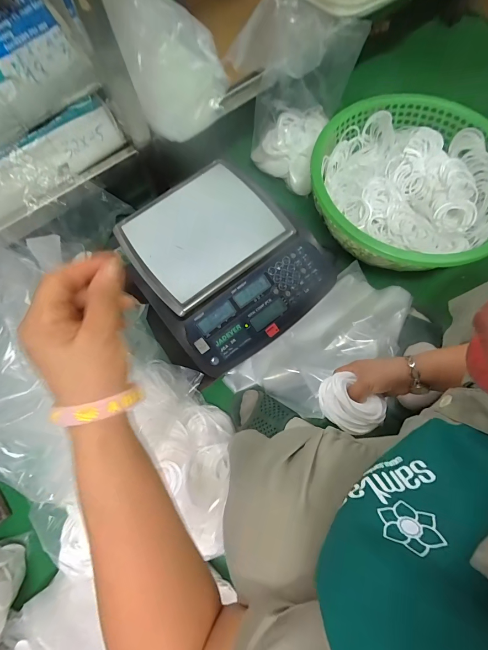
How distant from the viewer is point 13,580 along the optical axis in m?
0.511

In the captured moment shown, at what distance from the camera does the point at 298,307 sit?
2.067 feet

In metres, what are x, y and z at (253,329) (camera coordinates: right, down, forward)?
(0.019, 0.009, 0.608)

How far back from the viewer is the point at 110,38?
0.453m

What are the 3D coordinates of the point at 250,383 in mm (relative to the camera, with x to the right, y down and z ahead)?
(13, 120, 640)

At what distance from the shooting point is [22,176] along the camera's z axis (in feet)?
1.786

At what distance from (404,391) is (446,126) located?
0.679m

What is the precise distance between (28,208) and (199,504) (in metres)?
0.601

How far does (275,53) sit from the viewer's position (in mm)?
716

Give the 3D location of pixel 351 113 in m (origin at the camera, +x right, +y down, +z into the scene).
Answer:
(0.248, -0.487, 0.713)

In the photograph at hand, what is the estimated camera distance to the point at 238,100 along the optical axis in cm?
73.3

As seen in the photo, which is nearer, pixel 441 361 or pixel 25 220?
pixel 441 361

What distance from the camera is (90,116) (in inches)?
22.13

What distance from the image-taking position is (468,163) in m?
0.713

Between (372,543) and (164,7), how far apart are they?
78.7 cm

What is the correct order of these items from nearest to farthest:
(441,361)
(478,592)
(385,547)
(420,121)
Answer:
(478,592), (385,547), (441,361), (420,121)

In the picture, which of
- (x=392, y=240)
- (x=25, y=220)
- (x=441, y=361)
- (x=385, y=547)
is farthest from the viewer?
(x=392, y=240)

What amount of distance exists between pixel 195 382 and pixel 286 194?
0.519m

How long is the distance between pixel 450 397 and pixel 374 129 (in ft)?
2.353

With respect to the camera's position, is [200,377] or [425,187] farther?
[425,187]

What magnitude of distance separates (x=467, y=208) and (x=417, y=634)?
31.85 inches

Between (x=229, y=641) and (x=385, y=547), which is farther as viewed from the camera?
(x=229, y=641)

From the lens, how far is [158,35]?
0.531 meters
